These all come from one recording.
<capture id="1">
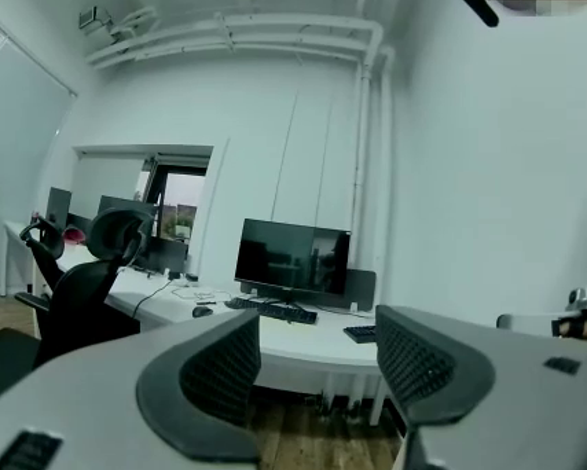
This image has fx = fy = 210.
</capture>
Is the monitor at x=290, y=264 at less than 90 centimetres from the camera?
no
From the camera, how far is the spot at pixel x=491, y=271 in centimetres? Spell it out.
fifty-nine centimetres
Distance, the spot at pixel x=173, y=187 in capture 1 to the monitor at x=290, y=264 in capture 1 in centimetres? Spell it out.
one hundred fifty centimetres
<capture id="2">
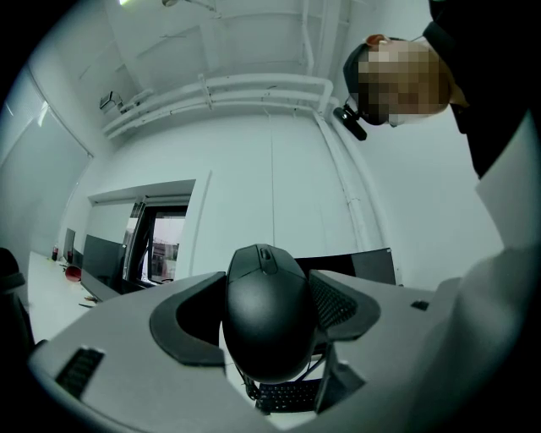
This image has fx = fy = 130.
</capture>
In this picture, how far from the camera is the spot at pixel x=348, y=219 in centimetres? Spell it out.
seventy-seven centimetres
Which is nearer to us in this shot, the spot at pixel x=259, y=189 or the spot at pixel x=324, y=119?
the spot at pixel x=259, y=189
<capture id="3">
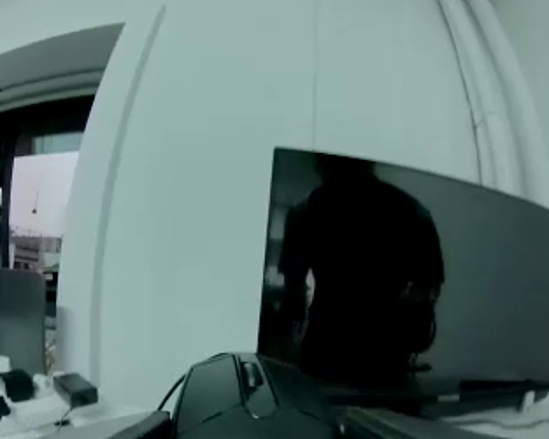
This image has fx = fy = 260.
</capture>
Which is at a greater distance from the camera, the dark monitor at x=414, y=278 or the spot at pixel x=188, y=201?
the spot at pixel x=188, y=201
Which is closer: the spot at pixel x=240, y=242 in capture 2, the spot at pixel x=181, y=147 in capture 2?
the spot at pixel x=240, y=242 in capture 2
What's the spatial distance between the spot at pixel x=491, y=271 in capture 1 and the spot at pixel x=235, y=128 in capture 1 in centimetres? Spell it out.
one hundred eighty-six centimetres
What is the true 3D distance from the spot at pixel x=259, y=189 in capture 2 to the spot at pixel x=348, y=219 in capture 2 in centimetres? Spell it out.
sixty-three centimetres
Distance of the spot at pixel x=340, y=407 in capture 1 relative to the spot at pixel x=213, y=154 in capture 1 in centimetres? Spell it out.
two hundred two centimetres
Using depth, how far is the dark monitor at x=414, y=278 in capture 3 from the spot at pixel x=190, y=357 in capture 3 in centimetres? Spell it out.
forty-six centimetres
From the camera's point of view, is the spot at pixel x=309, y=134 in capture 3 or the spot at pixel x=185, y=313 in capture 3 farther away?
the spot at pixel x=309, y=134 in capture 3
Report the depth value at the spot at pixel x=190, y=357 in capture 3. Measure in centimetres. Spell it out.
forty-nine centimetres
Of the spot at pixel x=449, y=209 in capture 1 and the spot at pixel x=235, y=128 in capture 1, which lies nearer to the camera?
the spot at pixel x=449, y=209 in capture 1
